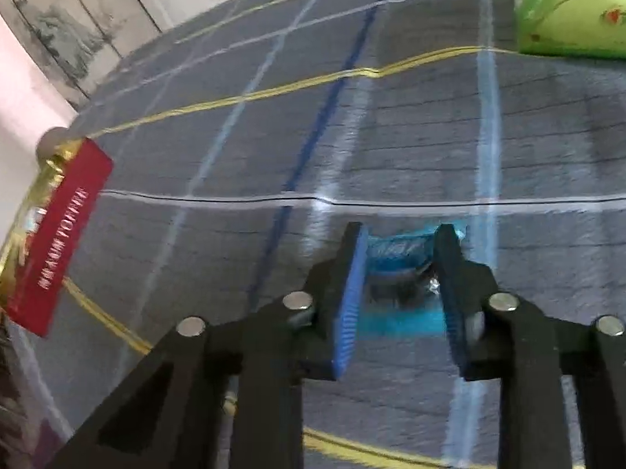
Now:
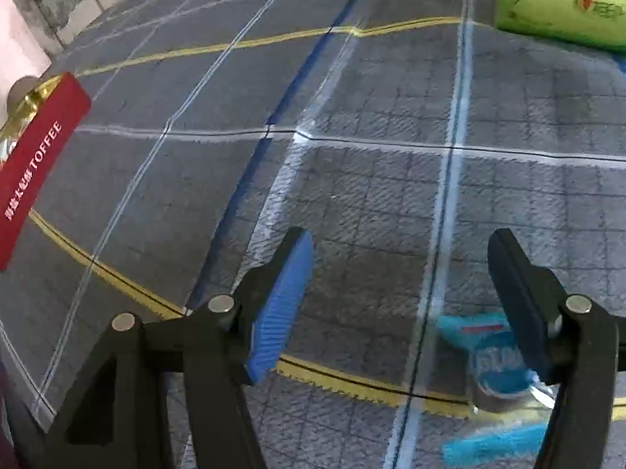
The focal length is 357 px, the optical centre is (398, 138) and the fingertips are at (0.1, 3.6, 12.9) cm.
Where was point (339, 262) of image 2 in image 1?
[373, 341]
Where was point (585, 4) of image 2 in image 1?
[613, 17]
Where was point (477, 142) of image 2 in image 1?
[511, 194]
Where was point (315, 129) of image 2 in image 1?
[336, 193]
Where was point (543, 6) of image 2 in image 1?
[567, 24]
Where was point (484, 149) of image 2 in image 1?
[520, 201]
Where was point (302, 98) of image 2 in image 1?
[320, 158]
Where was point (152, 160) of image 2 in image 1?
[176, 230]
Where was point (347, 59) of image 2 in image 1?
[363, 107]
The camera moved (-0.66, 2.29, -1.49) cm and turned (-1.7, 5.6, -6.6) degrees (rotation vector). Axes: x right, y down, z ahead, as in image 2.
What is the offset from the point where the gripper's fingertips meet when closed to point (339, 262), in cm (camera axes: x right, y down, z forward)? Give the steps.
In image 1: (373, 341)
Lens distortion: too large to triangulate
Depth ~ 13.9 cm
Right of the camera ~ -2.4 cm
Down from the camera ~ 5.1 cm
Offset = (right, down, depth) - fingertips = (-2.4, 5.1, 13.9) - (0.1, 3.6, 12.9) = (-2.5, 1.5, 1.0) cm
Between the fingers? maybe
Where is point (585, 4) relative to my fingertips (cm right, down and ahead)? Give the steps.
In image 1: (613, 17)
Lens distortion: too large to triangulate
Depth ~ 18.1 cm
Right of the camera ~ 11.1 cm
Down from the camera ~ -8.0 cm
Offset = (right, down, depth) - fingertips = (11.1, -8.0, 18.1) - (0.1, 3.6, 12.9) = (11.0, -11.6, 5.2) cm
Between the fingers? no
